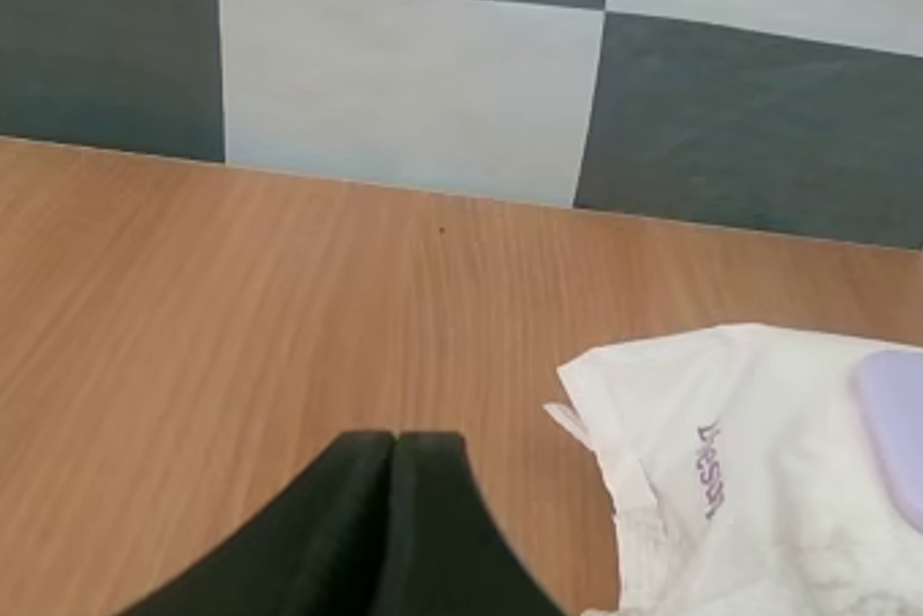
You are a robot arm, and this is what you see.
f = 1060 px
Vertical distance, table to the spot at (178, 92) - 2.8 cm
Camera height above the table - 22.8 cm
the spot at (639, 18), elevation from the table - 8.5 cm
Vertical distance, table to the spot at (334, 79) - 4.4 cm
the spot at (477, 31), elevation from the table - 7.3 cm
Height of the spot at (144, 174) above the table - 0.0 cm
